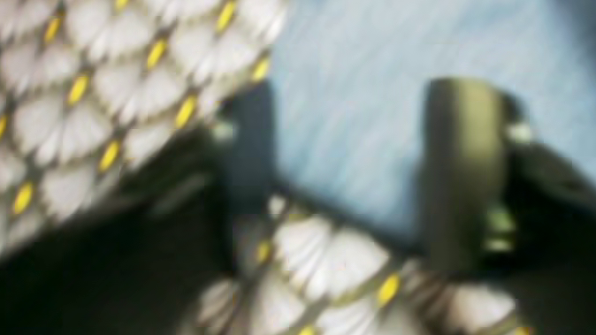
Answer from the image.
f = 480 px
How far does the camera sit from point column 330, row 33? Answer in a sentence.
In camera coordinates, point column 330, row 33 has a depth of 16.2 cm.
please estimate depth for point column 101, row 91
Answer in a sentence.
From the viewpoint of this photo, point column 101, row 91 is 17.1 cm away.
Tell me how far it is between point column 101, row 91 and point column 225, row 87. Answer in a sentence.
Point column 225, row 87 lies at a distance from point column 101, row 91 of about 4.3 cm.
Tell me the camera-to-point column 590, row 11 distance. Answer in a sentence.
Seen from the camera, point column 590, row 11 lies at a depth of 14.7 cm.
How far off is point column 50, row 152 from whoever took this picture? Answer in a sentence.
Relative to the camera, point column 50, row 152 sits at a depth of 16.8 cm.
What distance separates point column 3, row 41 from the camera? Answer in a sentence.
Looking through the camera, point column 3, row 41 is about 18.3 cm away.
